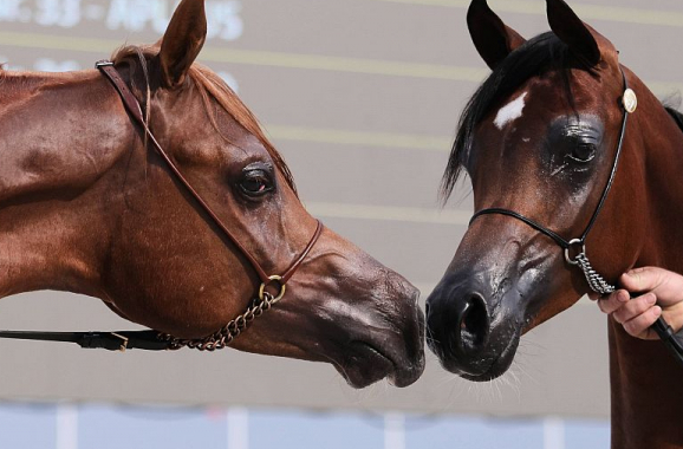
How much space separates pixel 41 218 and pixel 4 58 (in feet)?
13.1

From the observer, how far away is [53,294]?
7625mm

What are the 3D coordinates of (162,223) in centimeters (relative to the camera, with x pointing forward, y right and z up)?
(388, -27, 0)

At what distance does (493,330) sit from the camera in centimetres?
394

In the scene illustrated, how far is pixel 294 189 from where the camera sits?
4.24 meters

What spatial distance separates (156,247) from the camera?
12.7 feet

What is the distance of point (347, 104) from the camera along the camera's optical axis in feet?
27.1

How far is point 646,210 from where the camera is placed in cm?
428

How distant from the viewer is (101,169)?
380cm

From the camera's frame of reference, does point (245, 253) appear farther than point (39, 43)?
No

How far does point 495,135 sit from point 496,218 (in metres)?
0.22

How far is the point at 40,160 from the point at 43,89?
174 millimetres

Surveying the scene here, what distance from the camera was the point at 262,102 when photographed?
319 inches

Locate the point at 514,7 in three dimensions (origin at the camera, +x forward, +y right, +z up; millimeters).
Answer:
(8579, 582, 729)

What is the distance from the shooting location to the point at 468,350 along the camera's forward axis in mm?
3922

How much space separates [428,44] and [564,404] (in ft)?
4.21

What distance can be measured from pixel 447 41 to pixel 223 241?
15.3 ft

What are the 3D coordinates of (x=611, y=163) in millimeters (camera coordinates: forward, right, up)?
(4178, 442, 100)

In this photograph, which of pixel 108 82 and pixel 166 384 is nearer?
pixel 108 82

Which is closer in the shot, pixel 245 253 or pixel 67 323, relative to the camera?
pixel 245 253

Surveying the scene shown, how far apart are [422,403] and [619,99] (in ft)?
13.3
